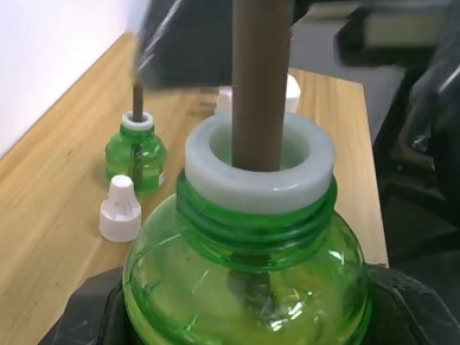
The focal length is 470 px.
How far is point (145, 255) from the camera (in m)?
0.078
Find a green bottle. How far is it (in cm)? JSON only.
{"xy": [246, 288], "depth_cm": 6.9}
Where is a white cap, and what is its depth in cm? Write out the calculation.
Pixel: (120, 209)
Edges: (101, 208), (140, 208)
Span in pixels = 140 - 101 = 39 px
Real span: about 2.5 cm
Depth = focal length * real span / span in pixels = 470 * 2.5 / 39 = 30.1 cm
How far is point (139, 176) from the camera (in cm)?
33.1
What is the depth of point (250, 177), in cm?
6.1
